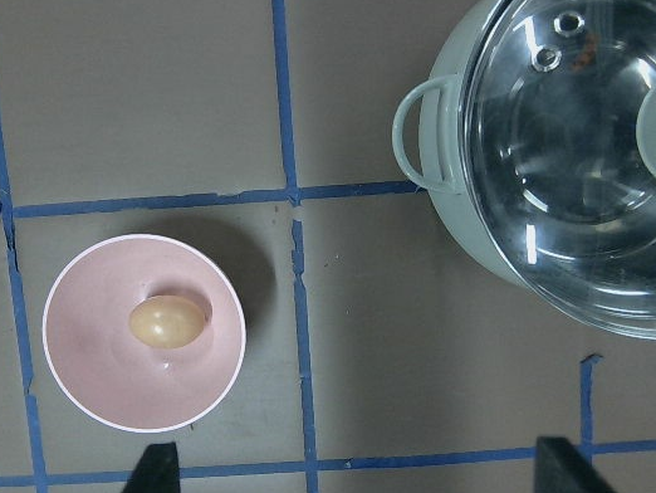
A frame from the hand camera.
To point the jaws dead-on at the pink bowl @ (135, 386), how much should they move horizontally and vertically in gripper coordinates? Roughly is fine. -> 6 inches to the left; 4 inches down
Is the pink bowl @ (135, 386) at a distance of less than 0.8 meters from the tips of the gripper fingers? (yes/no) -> Yes
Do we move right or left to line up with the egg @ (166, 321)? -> Left
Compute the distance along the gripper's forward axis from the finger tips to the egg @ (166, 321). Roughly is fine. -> 11 inches
